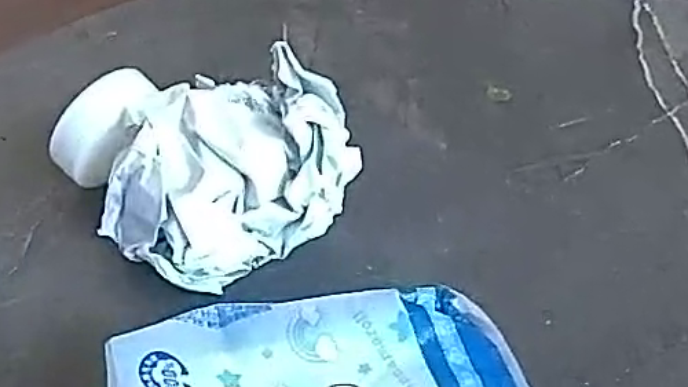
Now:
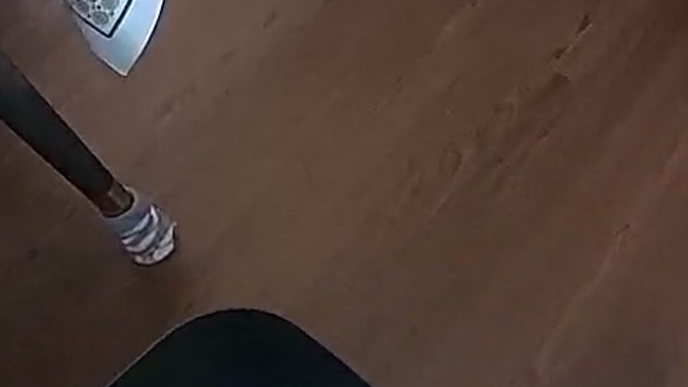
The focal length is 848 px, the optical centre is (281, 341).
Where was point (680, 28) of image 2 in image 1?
hidden
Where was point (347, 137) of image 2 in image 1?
hidden
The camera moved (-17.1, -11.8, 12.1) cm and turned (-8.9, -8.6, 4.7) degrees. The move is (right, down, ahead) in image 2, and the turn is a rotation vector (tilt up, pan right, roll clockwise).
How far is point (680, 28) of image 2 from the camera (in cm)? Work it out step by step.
Match in image 1: hidden, so can't triangulate
Depth by eye ≈ 81.5 cm
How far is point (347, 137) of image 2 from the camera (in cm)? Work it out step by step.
Match in image 1: hidden, so can't triangulate
Depth by eye ≈ 83.3 cm
